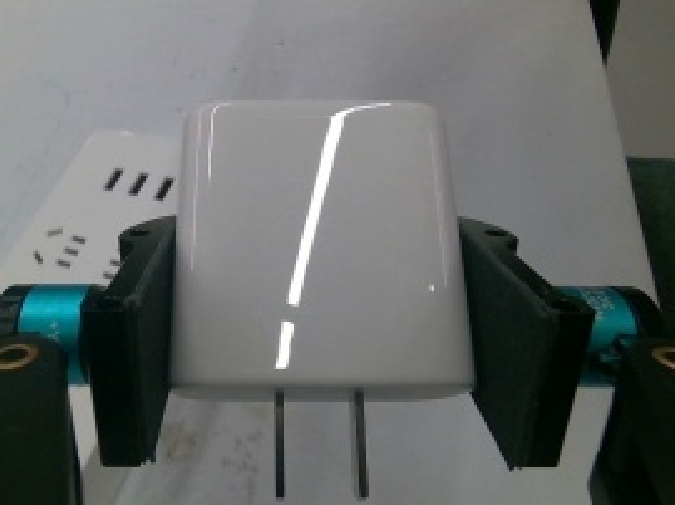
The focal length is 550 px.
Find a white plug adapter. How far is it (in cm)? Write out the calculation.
Pixel: (319, 317)
Edge pixels: (176, 252), (457, 252)
Apparent size = 457 - 176 = 281 px
Physical size ~ 4.9 cm
Distance = focal length * physical size / apparent size = 550 * 4.9 / 281 = 9.6 cm
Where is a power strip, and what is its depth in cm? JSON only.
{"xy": [114, 192], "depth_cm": 25.0}
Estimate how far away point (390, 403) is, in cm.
20.0
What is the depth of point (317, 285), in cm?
9.2
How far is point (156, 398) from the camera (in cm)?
8.4
